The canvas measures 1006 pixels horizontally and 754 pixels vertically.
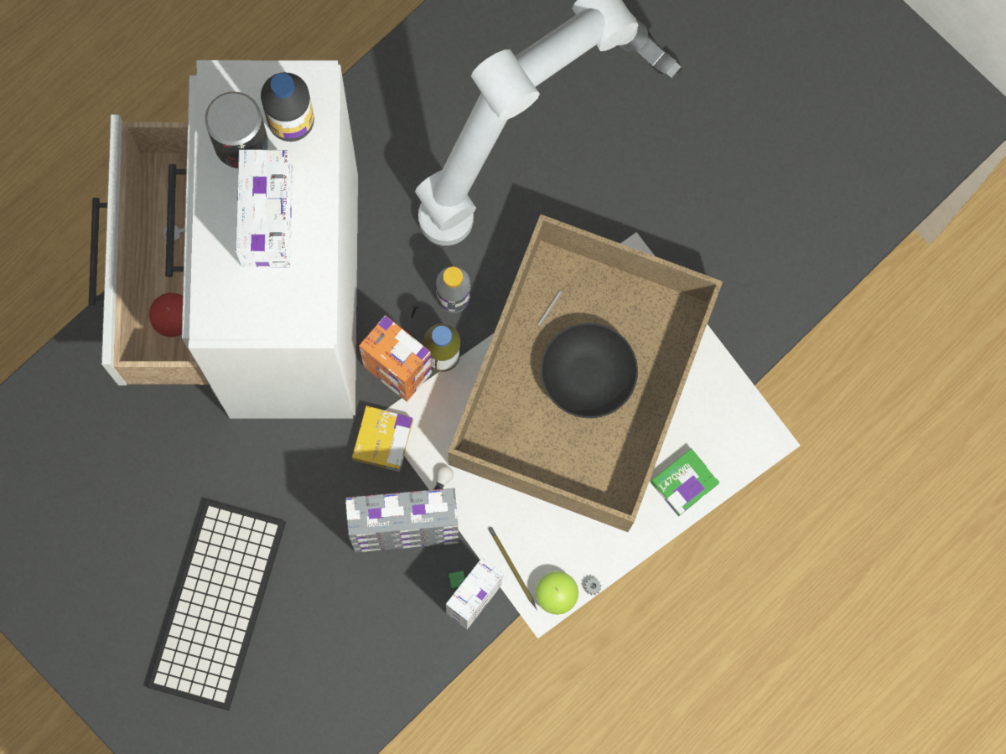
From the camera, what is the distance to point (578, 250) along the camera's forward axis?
3.331 m

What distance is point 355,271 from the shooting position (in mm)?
3281

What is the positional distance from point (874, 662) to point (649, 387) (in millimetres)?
985

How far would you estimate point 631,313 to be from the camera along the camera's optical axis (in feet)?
10.932

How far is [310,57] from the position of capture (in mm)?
4213

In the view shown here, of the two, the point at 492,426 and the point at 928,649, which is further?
the point at 928,649

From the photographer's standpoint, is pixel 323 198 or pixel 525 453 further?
pixel 525 453

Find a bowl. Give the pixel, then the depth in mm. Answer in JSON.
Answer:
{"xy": [588, 370], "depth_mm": 3308}

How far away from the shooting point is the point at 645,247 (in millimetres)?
3358

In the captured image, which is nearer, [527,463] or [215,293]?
[215,293]

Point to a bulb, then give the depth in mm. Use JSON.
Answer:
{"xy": [443, 477], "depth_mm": 3251}

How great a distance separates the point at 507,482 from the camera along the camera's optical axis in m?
3.226

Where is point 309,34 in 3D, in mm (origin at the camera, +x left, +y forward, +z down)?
(390, 4223, -691)

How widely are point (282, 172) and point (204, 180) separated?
143mm

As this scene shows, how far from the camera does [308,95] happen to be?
2.757 m

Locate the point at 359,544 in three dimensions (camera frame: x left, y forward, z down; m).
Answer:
(0.217, 3.163, 0.254)

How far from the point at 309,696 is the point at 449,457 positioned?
16.74 inches

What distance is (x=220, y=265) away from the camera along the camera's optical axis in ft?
9.225

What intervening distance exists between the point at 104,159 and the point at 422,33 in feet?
3.274
